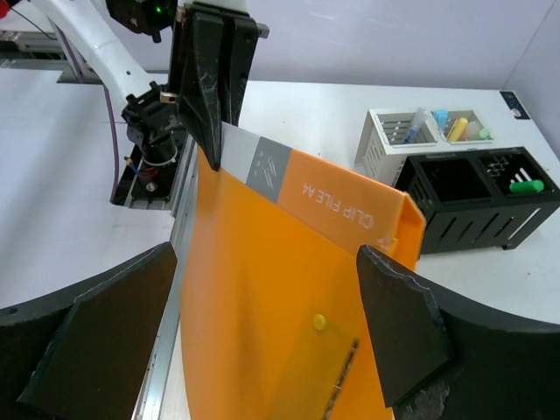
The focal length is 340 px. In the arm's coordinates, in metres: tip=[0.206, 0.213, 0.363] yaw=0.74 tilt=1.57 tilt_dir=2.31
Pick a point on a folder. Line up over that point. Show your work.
Folder: at (289, 351)
Spot straight below the gripper: (262, 321)
Error right in the image ≈ 0.015 m
Error up in the image ≈ -0.021 m
Image right, in the arm's axes = (cos(yaw), sin(yaw)) = (cos(0.74), sin(0.74)) = (0.738, 0.674)
Image up, in the arm's axes = (-sin(yaw), cos(yaw)) = (-0.674, 0.738)
Move = error right × image right + error up × image up = 0.015 × (0.738, 0.674) + (-0.021) × (-0.674, 0.738) = (0.025, -0.005) m
New position = tip + move = (0.206, 0.213) + (0.025, -0.005) = (0.231, 0.208) m
Length of the move = √(0.025² + (-0.005)²) = 0.025 m
Lined up before the move (within 0.02 m)? 0.025 ≥ 0.02, so no
